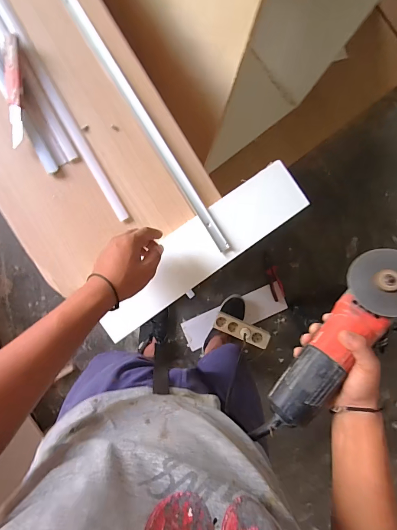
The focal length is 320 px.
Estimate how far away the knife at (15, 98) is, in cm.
52.6
